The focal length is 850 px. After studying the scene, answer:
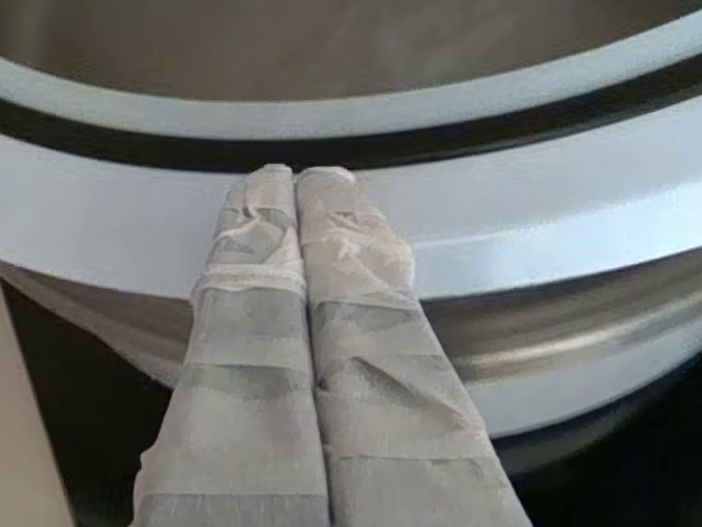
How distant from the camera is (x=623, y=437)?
11.95 inches

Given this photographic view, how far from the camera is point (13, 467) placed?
1.006ft

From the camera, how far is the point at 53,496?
302 millimetres

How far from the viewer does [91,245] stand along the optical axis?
14.0 cm

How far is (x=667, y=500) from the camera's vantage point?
296mm

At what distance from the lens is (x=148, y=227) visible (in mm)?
140

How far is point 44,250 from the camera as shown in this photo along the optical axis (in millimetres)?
140
